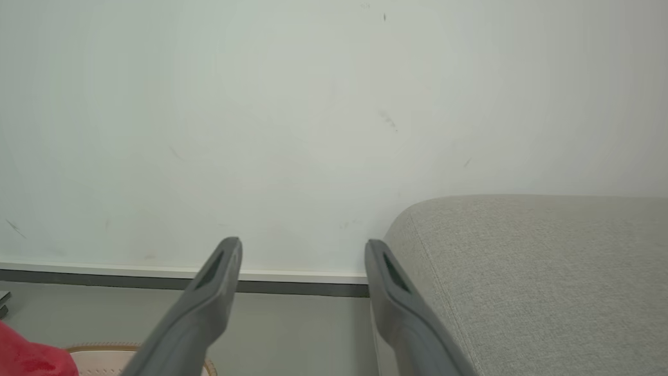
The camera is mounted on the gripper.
Query: What's the z-distance of the point at (258,76) from the camera? I need it in centimetres. A rough figure will do. Digits only.
Result: 58
Query: how far away is the point at (306,350) from the camera in this shot
I need it in centimetres. A rough figure will do. Digits only.
Result: 62
Query: quick q: the point at (640,271) farther from cam than the point at (230,228)? True or false?
Result: false
Query: In this picture, how far from the camera is the point at (634,85)? I need it in centimetres. A rough figure will do. Digits only.
Result: 57
Query: What is the distance between the camera and the point at (556,20)? I need it in centimetres. A rough figure will do. Digits only.
Result: 54
Query: Not the pixel distance, the real one: how far is the point at (556,20) from the point at (258,76)? I need it in centimetres. A rough figure will do. Digits only.
Result: 49
Query: Range to the point at (484,346)? I need it in centimetres. A rough figure will do. Digits only.
Result: 26
